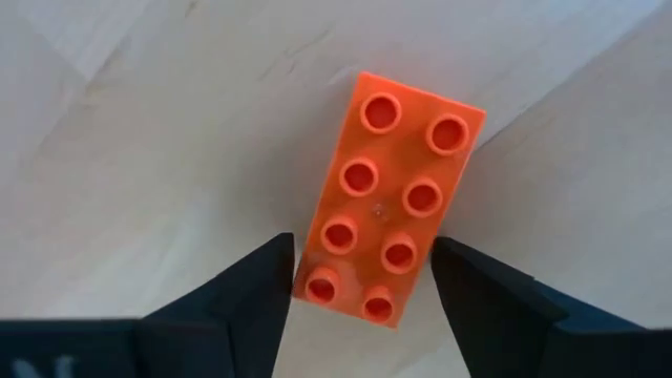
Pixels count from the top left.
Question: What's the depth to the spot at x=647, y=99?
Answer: The camera is 7.3 cm from the spot at x=647, y=99.

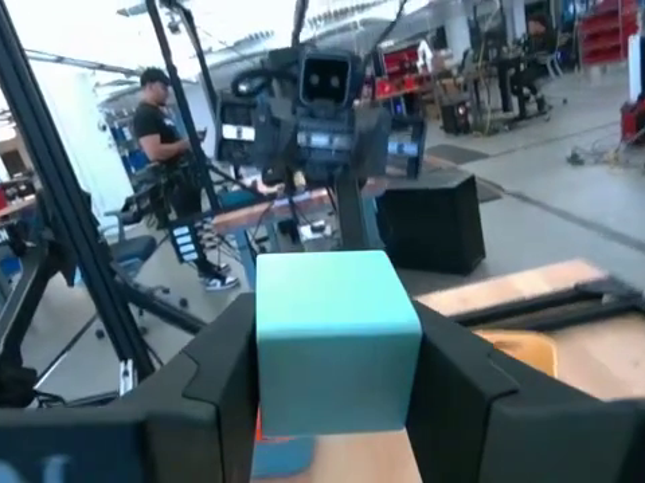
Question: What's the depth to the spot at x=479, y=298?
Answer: The camera is 75.4 cm from the spot at x=479, y=298.

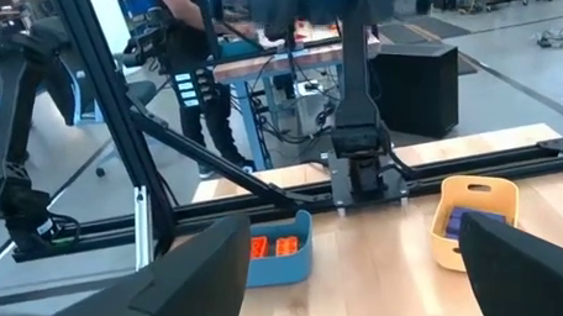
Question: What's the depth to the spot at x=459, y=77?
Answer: The camera is 349.1 cm from the spot at x=459, y=77.

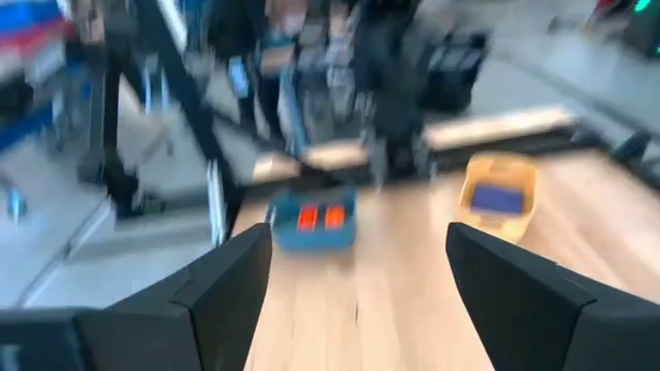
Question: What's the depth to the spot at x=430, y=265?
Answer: The camera is 48.8 cm from the spot at x=430, y=265.

